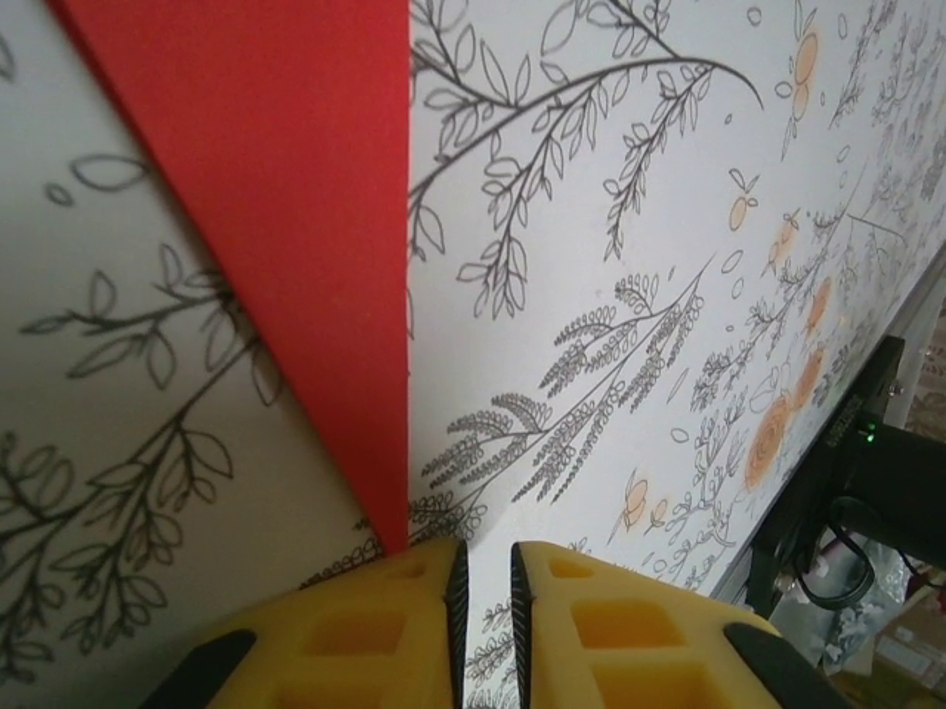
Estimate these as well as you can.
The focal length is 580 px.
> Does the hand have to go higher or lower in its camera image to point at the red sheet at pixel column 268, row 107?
up
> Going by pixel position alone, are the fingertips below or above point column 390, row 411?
below
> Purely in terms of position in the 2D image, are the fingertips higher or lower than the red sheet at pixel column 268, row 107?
lower
